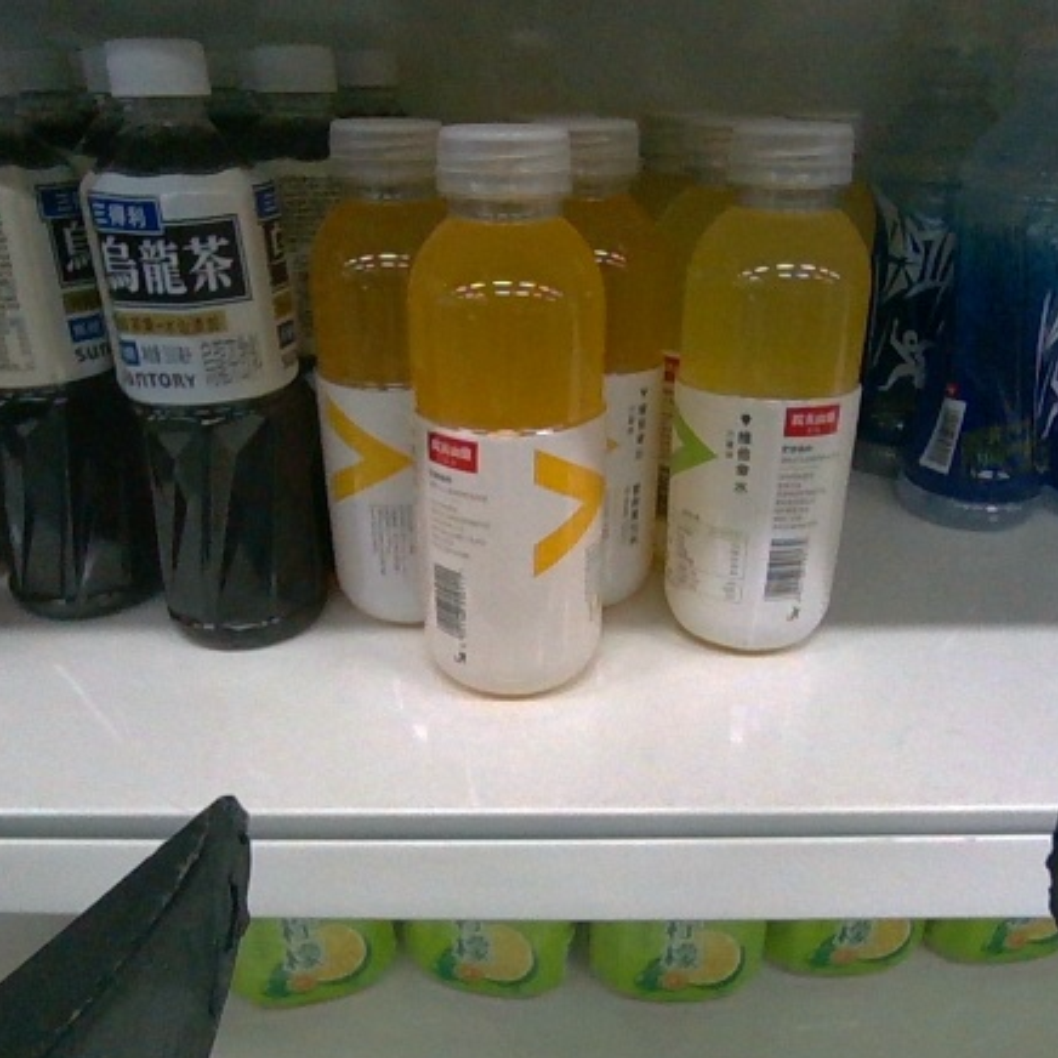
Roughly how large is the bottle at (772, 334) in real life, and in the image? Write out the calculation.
Real size ≈ 18.0 cm
Edge pixels: (746, 649), (791, 122)
Size in the image = sqrt((791 - 746)^2 + (649 - 122)^2) = 529 px
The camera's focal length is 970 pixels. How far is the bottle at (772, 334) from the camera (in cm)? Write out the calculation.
Distance = focal length * real size / size in the image = 970 * 18.0 / 529 = 33.0 cm
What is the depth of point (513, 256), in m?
0.282
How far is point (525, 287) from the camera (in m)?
0.283
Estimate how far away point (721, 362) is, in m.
0.323
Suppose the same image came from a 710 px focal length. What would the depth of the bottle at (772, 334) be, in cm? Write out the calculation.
Distance = focal length * real size / size in the image = 710 * 18.0 / 529 = 24.2 cm
